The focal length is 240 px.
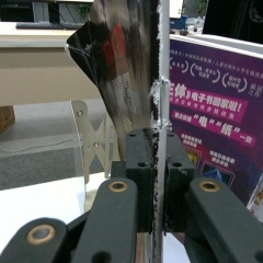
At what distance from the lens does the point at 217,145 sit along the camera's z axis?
0.266m

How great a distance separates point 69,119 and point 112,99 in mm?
1958

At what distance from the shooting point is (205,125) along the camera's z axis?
0.276 meters

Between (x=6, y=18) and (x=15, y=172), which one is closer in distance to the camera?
(x=15, y=172)

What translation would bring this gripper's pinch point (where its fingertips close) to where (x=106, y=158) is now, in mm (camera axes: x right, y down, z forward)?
(-50, 36, 275)

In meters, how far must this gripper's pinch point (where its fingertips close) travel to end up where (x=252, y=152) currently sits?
0.161

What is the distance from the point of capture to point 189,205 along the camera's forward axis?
2.86 inches

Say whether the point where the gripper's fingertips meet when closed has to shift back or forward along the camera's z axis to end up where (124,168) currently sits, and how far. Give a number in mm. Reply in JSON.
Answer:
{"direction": "back", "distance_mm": 24}

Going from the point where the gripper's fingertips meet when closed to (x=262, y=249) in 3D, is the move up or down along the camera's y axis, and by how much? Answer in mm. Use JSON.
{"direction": "down", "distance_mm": 17}

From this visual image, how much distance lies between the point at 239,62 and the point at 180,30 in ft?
5.874

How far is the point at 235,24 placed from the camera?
4.410ft

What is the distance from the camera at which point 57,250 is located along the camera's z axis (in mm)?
51

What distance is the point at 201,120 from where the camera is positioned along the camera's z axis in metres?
0.280

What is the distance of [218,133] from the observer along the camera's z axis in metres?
0.262

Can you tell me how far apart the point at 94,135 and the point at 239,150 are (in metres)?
0.209

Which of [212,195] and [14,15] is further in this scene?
[14,15]

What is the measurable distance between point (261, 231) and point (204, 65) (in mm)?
236

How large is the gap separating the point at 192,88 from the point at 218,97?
0.037 metres

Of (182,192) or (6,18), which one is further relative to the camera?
(6,18)

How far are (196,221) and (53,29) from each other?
67.18 inches

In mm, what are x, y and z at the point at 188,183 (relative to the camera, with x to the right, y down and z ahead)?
(19, 18, 80)

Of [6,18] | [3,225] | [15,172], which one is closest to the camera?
[3,225]

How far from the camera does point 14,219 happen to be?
1.161 ft

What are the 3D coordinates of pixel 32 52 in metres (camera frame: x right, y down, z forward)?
(-0.560, -0.448, 1.336)

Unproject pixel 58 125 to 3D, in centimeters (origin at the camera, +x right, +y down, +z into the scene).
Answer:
(-60.0, -5.0, 195.5)

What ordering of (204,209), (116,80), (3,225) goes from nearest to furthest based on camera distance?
1. (204,209)
2. (116,80)
3. (3,225)

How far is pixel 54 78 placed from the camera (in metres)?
1.457
